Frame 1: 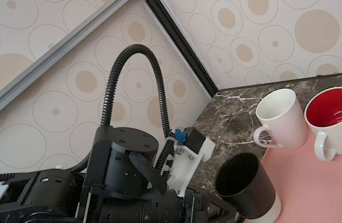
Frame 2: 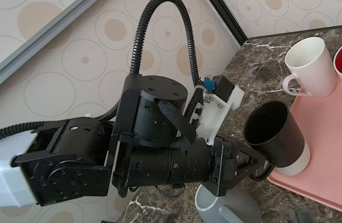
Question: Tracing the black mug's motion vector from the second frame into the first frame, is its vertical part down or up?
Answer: down

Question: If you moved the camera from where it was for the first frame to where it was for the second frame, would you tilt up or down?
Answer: down

